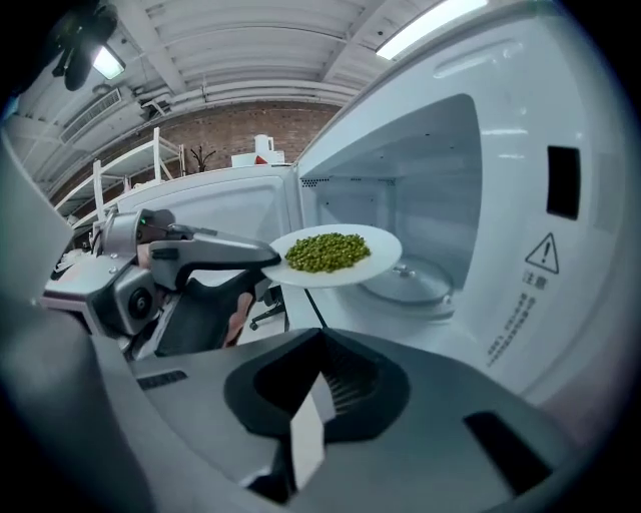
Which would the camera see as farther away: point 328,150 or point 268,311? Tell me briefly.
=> Comparing point 328,150 with point 268,311, the object at greater depth is point 268,311.
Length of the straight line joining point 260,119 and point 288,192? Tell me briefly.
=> The distance separating point 260,119 and point 288,192 is roughly 85.6 inches.
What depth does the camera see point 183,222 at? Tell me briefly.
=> The camera sees point 183,222 at a depth of 8.2 inches.
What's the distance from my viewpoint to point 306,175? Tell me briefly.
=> The range from the camera to point 306,175 is 9.4 inches.
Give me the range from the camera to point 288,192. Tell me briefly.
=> Along the camera's viewing axis, point 288,192 is 10.6 inches out.
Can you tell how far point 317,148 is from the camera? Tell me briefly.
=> The z-distance from the camera to point 317,148 is 6.1 inches.
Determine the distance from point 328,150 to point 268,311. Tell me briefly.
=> The Euclidean distance from point 328,150 to point 268,311 measures 46.7 inches.
